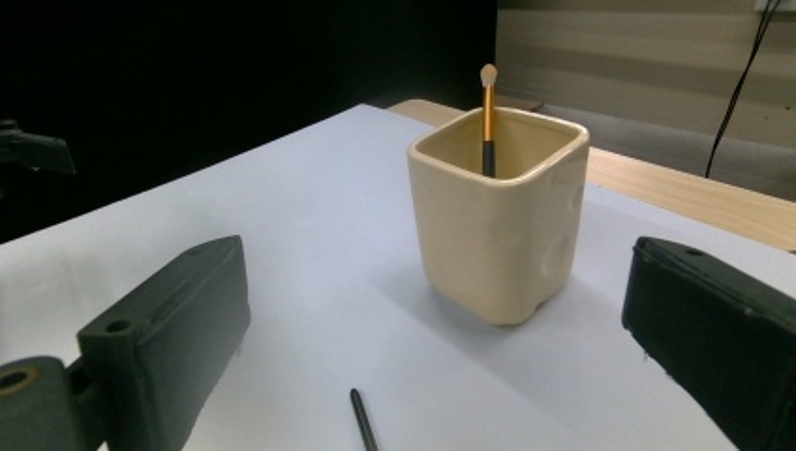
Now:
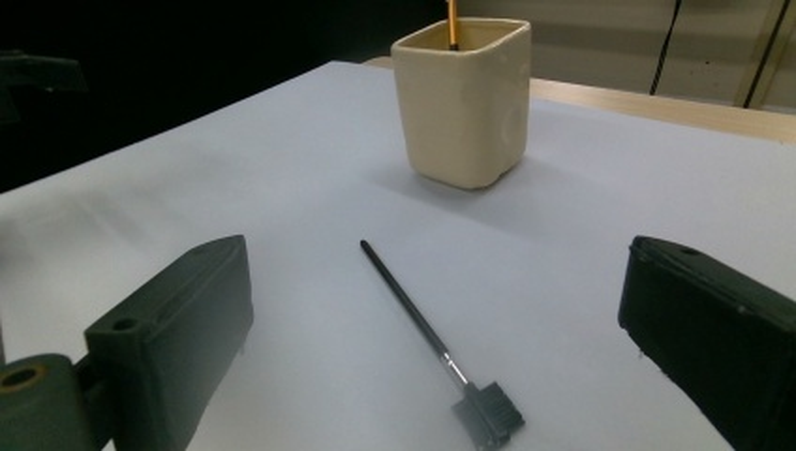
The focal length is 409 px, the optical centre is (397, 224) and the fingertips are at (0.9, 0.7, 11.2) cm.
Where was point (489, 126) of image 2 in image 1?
[524, 263]
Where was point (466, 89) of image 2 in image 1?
[498, 222]
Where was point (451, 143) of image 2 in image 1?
[475, 275]
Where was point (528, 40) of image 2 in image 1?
[586, 157]
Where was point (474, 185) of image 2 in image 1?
[501, 321]
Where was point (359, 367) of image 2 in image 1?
out of view
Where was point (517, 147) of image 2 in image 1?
[559, 277]
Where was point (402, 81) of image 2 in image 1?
[419, 195]
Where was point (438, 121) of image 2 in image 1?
[460, 247]
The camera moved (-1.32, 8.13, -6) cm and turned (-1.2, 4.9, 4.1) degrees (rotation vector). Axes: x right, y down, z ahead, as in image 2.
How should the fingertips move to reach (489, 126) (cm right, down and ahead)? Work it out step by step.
Match in image 1: (524, 263)
Lens distortion: small
Corrected for the turn = (524, 263) rotated by (1.2, -4.9, -4.1) degrees = (488, 246)
Parallax in y = 246 - 126 = 120 px
Pixels from centre = 246 - 224 = 22 px
Depth = (focal length × move down - pixels from centre × move ahead) / parallax = (409 × 8.13 - 22 × (-6)) / 120 = (3325.17 - (-132)) / 120 = 3457.17 / 120 = 28.8 cm
Right of the camera = (x - centre x) × depth / focal length = (489 - 397) × 28.8 / 409 = 6.5 cm
Down from the camera = (y - centre y) × depth / focal length = (126 - 224) × 28.8 / 409 = -6.9 cm
Offset = (right, down, depth) - fingertips = (6.5, -6.9, 28.8) - (0.9, 0.7, 11.2) = (5.6, -7.6, 17.6) cm
Would closing now pinch that exact spot? no
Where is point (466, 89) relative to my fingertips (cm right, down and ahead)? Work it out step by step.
Match in image 1: (498, 222)
Lens distortion: small
Corrected for the turn = (498, 222) rotated by (1.2, -4.9, -4.1) degrees = (461, 208)
Parallax in y = 208 - 89 = 119 px
Pixels from centre = 208 - 224 = -16 px
Depth = (focal length × move down - pixels from centre × move ahead) / parallax = (409 × 8.13 - (-16) × (-6)) / 119 = (3325.17 - 96) / 119 = 3229.17 / 119 = 27.1 cm
Right of the camera = (x - centre x) × depth / focal length = (466 - 397) × 27.1 / 409 = 4.6 cm
Down from the camera = (y - centre y) × depth / focal length = (89 - 224) × 27.1 / 409 = -8.9 cm
Offset = (right, down, depth) - fingertips = (4.6, -8.9, 27.1) - (0.9, 0.7, 11.2) = (3.7, -9.6, 15.9) cm
Would closing now pinch that exact spot? no
